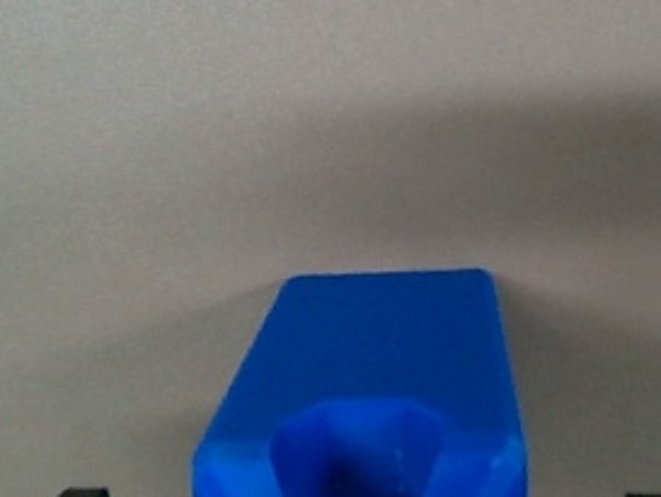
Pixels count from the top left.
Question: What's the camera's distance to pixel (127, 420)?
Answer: About 22.1 cm.

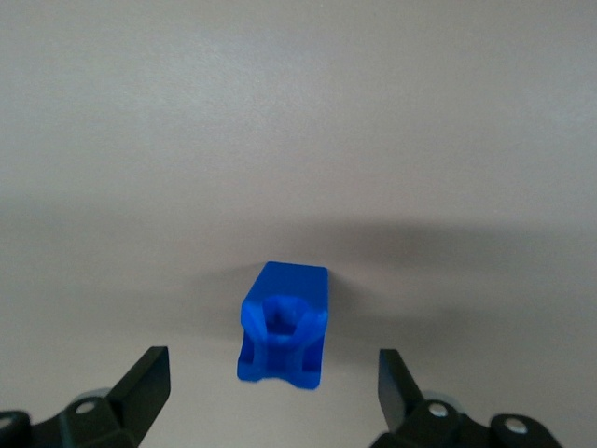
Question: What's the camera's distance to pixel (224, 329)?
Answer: About 27.7 cm.

